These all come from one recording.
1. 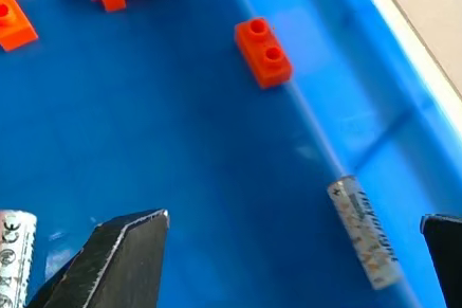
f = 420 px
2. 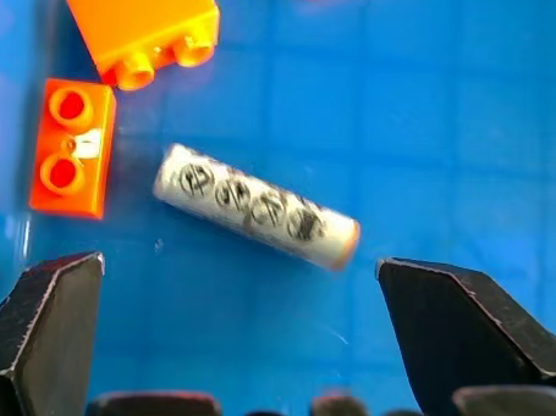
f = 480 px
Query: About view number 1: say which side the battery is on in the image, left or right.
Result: Right
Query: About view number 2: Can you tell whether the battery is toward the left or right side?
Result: Left
